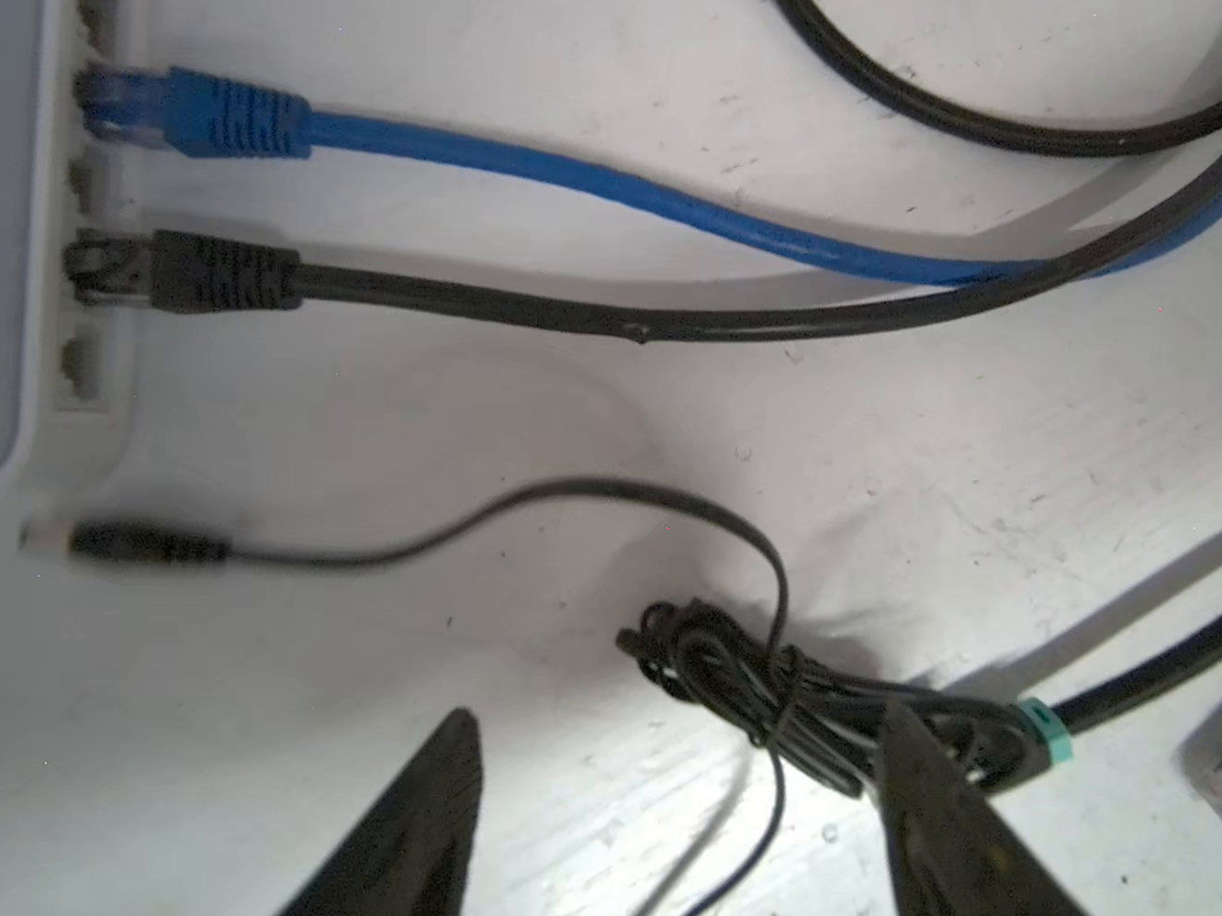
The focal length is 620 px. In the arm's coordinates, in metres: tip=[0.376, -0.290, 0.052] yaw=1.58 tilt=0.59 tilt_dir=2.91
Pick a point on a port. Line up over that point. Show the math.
Port: at (99, 7)
Spot straight below the gripper: (639, 659)
Error right in the image ≈ -0.104 m
Error up in the image ≈ 0.120 m
Image right, in the arm's axes = (cos(yaw), sin(yaw)) = (cos(1.58), sin(1.58)) = (-0.009, 1.000)
Image up, in the arm's axes = (-sin(yaw), cos(yaw)) = (-1.000, -0.009)
Move = error right × image right + error up × image up = -0.104 × (-0.009, 1.000) + 0.120 × (-1.000, -0.009) = (-0.119, -0.105) m
Goal = tip + move = (0.376, -0.290) + (-0.119, -0.105) = (0.257, -0.395) m
Distance to move = √((-0.119)² + (-0.105)²) = 0.159 m
Lined up already (within 0.02 m)? 0.159 ≥ 0.02, so no
